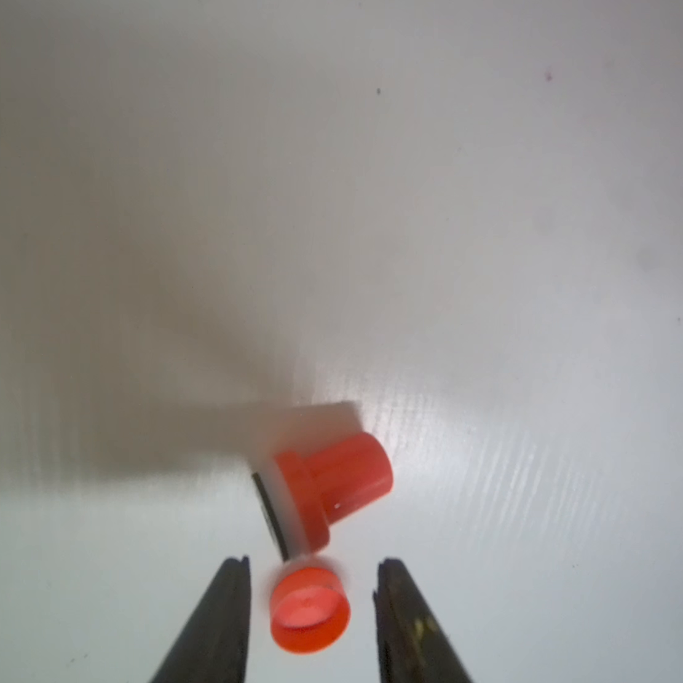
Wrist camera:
Can you tell me how I should move the hand, sideways, vertically and forward or back, to get to the cap seen at (310, 605)?
a. left 1 millimeter, up 43 millimeters and forward 22 millimeters
b. left 1 millimeter, down 43 millimeters and forward 22 millimeters
b.
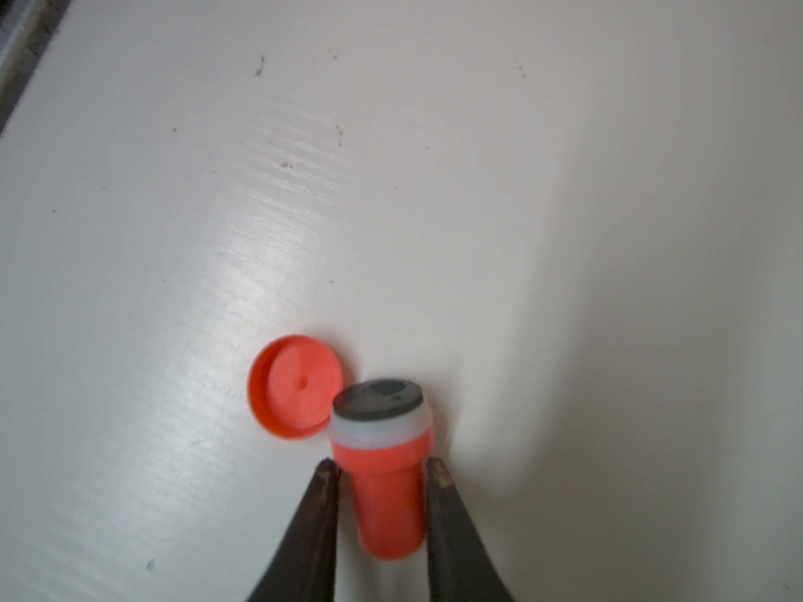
Can you tell me how I should move the hand, sideways, vertically and forward or back, to get to the red cap seen at (297, 375)?
a. left 25 millimeters, down 23 millimeters and forward 14 millimeters
b. right 25 millimeters, up 23 millimeters and forward 14 millimeters
c. right 25 millimeters, down 23 millimeters and forward 14 millimeters
d. left 25 millimeters, up 23 millimeters and forward 14 millimeters
d.
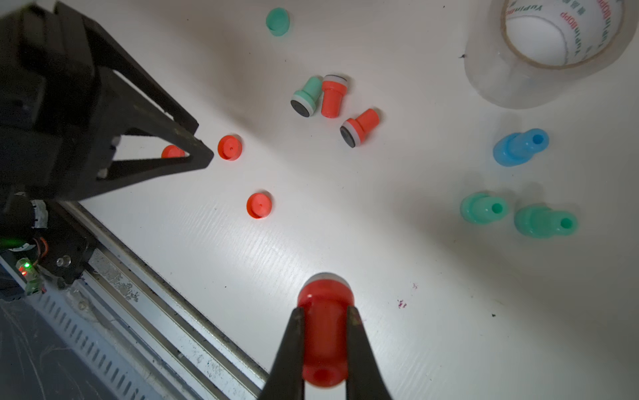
Can you tell me how I should move the hand, sideways, vertically and forward or back, to get to the tape roll seen at (537, 45)?
a. right 198 millimeters, down 112 millimeters and forward 185 millimeters
b. left 198 millimeters, down 112 millimeters and forward 185 millimeters
c. left 198 millimeters, up 112 millimeters and forward 185 millimeters
d. right 198 millimeters, up 112 millimeters and forward 185 millimeters
d.
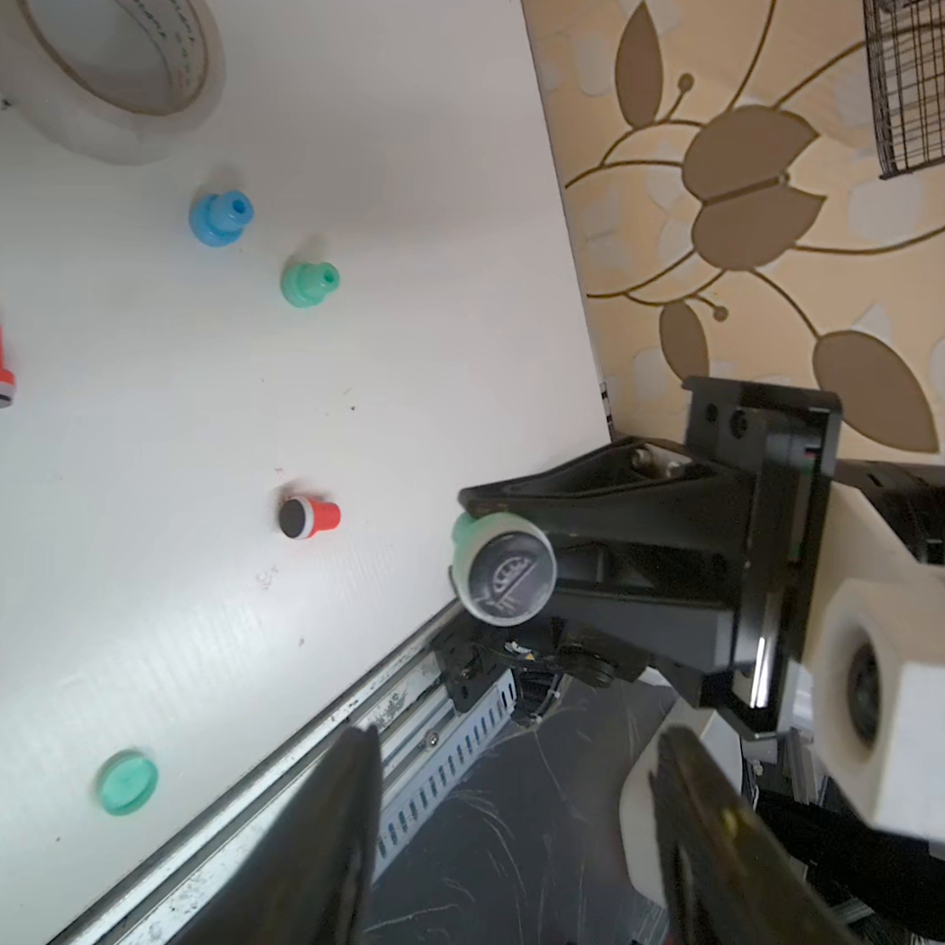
Can you tell me how I should move the hand, sideways, vertically and forward or back, to get to the tape roll seen at (94, 37)?
a. right 225 millimeters, up 128 millimeters and forward 296 millimeters
b. left 225 millimeters, up 128 millimeters and forward 296 millimeters
c. right 225 millimeters, down 128 millimeters and forward 296 millimeters
d. left 225 millimeters, down 128 millimeters and forward 296 millimeters
b.
